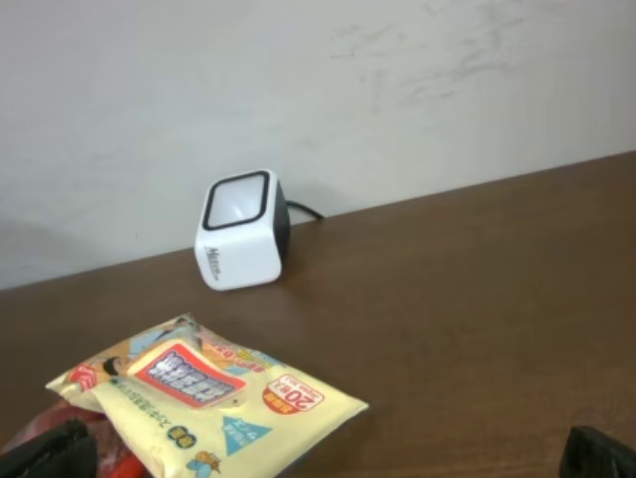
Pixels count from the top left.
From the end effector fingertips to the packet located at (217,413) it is 227 mm.
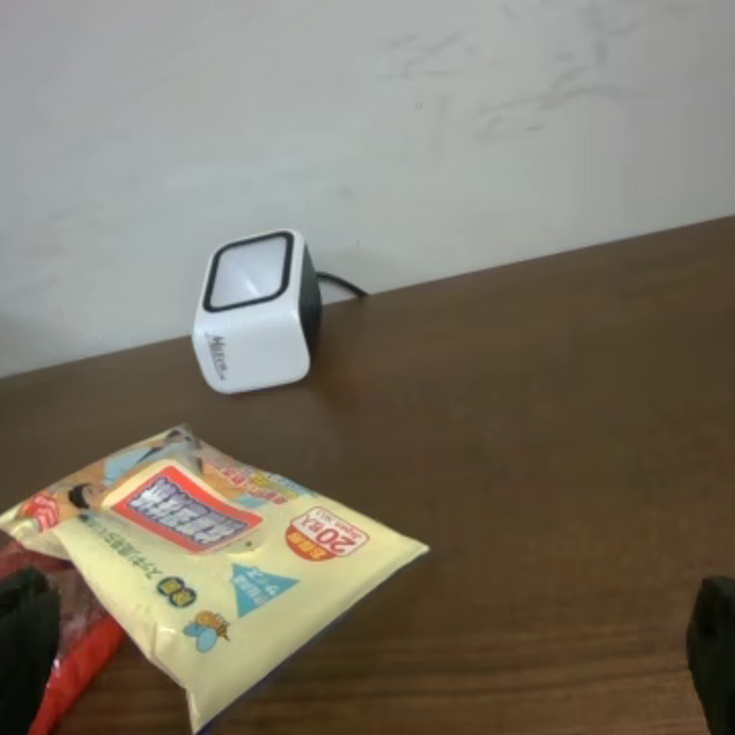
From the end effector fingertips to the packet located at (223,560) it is 226 mm.
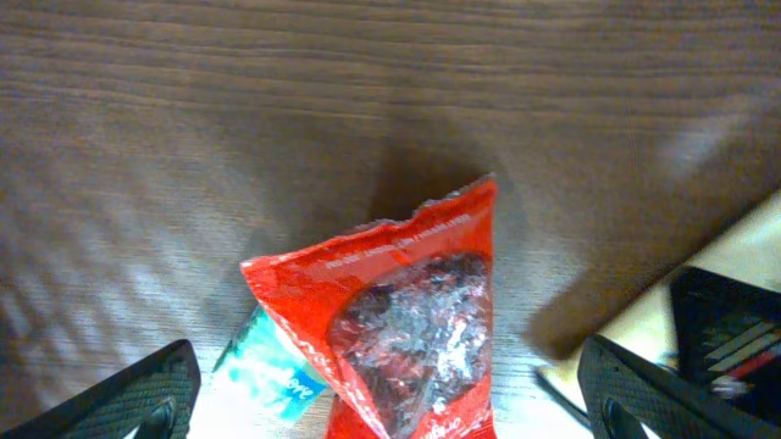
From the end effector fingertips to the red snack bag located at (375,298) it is 60 mm.
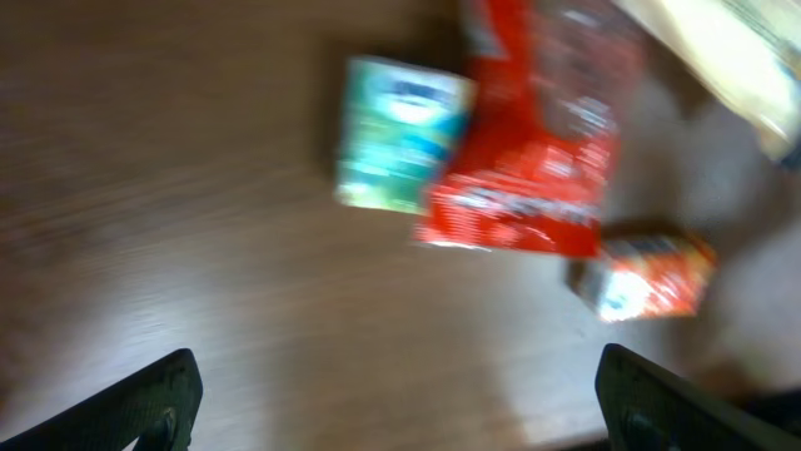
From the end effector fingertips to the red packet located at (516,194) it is 134 mm.
